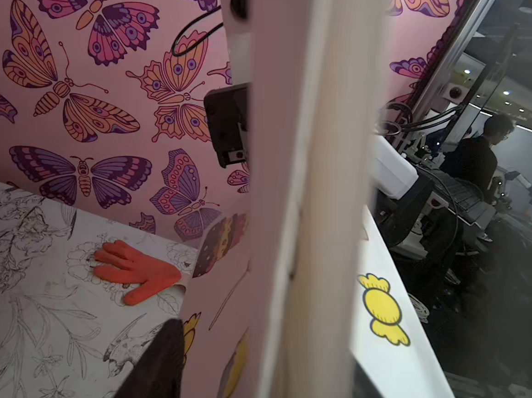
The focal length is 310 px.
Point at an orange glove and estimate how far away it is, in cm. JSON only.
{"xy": [128, 266], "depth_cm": 63.0}
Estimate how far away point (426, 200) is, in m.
0.47
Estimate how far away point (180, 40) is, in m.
0.65
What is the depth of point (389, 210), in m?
0.48
